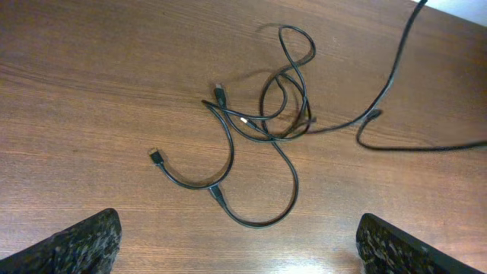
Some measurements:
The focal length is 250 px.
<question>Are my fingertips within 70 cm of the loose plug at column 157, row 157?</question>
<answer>yep</answer>
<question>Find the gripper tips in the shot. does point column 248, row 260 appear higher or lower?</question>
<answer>lower</answer>
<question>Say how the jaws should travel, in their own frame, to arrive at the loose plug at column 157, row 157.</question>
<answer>left: 13.8 cm, down: 13.1 cm and forward: 27.1 cm</answer>
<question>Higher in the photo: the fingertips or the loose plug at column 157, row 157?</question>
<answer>the loose plug at column 157, row 157</answer>
